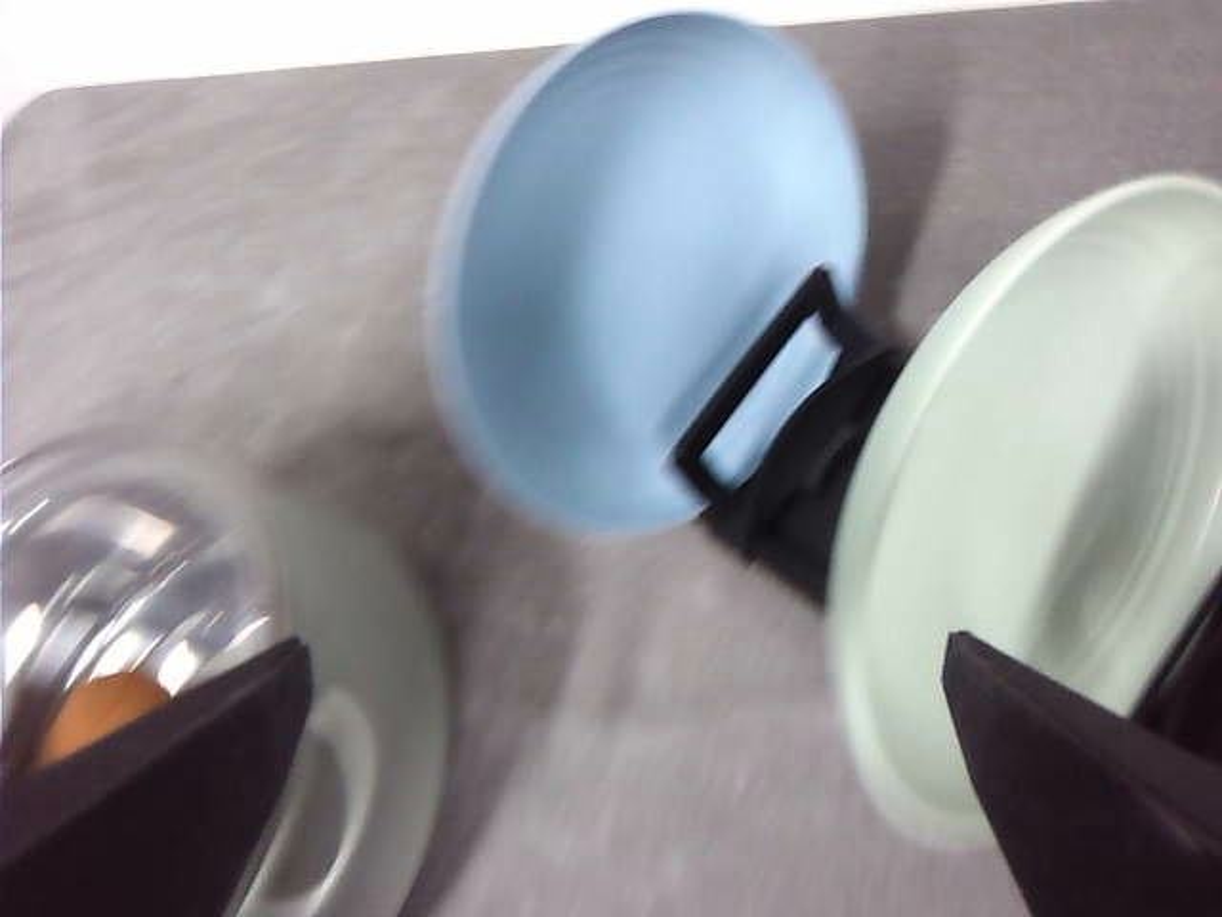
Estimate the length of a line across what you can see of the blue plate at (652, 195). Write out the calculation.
Real size ≈ 19.5 cm
Edges: (483, 473), (789, 46)
Size in pixels = √((789 − 483)² + (473 − 46)²) = 525 px
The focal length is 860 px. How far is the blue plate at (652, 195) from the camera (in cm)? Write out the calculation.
Depth = focal length × real size / size in pixels = 860 × 19.5 / 525 = 31.9 cm
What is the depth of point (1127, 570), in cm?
31.8
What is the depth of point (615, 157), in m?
0.324
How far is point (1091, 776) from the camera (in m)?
0.080
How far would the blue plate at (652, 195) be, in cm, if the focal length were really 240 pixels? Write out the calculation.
Depth = focal length × real size / size in pixels = 240 × 19.5 / 525 = 8.9 cm
